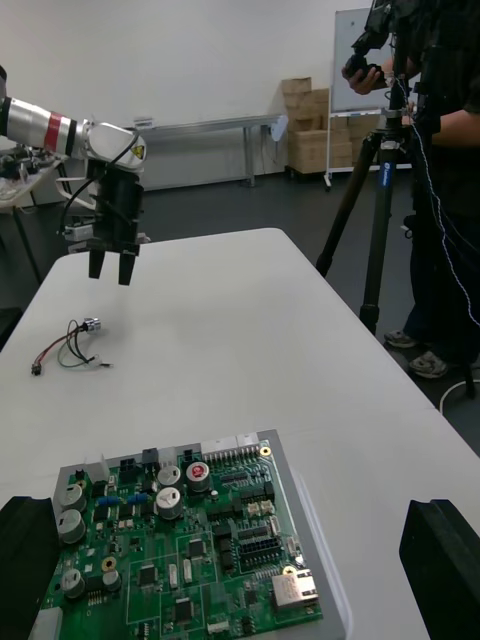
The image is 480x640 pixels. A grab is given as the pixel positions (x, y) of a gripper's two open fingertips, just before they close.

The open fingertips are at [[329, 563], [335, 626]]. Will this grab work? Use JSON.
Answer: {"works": false, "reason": "misses"}

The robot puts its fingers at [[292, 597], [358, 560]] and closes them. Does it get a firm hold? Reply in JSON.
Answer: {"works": false, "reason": "finger_hits_object"}

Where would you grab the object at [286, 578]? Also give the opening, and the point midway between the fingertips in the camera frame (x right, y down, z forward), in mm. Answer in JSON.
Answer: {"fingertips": [[284, 561], [303, 632]], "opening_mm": 39, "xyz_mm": [36, 167, 237]}

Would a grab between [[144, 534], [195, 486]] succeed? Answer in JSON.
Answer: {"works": false, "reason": "blocked"}

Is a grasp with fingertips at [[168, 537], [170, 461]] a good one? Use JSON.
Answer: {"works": true}

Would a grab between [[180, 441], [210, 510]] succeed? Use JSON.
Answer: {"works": true}

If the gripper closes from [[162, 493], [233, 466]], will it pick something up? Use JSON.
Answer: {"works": false, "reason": "blocked"}

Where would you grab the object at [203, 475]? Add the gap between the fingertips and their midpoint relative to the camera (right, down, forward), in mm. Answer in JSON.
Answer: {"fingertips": [[184, 444], [208, 504]], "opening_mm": 63, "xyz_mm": [-31, 122, 316]}

